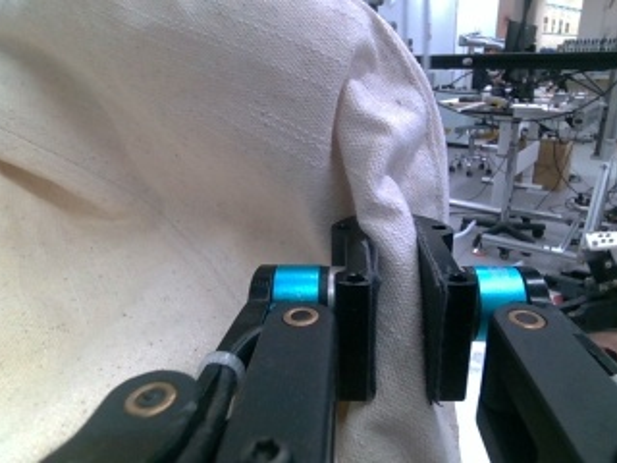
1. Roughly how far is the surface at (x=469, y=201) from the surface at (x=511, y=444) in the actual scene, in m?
3.328 meters
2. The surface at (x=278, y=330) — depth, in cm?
Looks like 6.6 centimeters.
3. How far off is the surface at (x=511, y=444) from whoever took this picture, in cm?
Roughly 6.9 centimeters from the viewpoint.
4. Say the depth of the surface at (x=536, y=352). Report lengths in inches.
Its depth is about 2.3 inches.
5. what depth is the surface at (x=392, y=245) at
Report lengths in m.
The depth is 0.087 meters.
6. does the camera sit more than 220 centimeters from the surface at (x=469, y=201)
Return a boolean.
true
